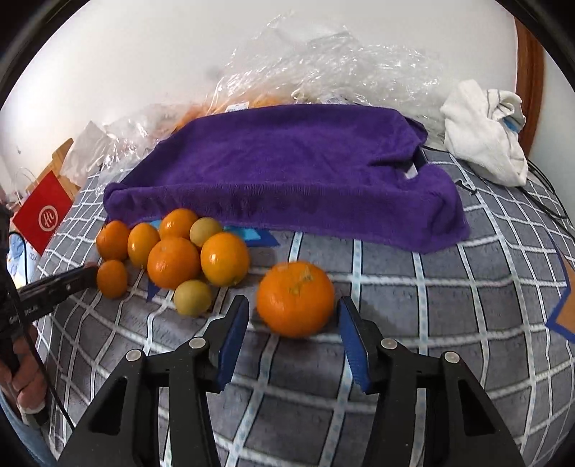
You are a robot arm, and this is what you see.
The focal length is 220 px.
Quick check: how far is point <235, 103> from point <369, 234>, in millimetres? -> Around 355 mm, point to point.
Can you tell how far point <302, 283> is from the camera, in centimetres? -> Its depth is about 10 cm.
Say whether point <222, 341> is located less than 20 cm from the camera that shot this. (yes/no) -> Yes
